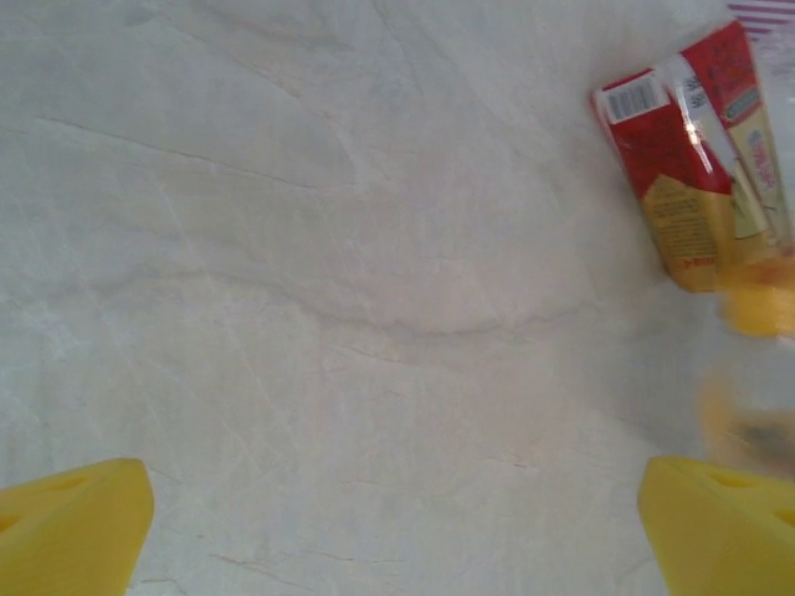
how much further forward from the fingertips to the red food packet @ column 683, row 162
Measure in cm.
The red food packet @ column 683, row 162 is 19.7 centimeters ahead.
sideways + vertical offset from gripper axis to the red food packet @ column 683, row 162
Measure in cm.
Move 15.7 centimeters right and 2.5 centimeters up.
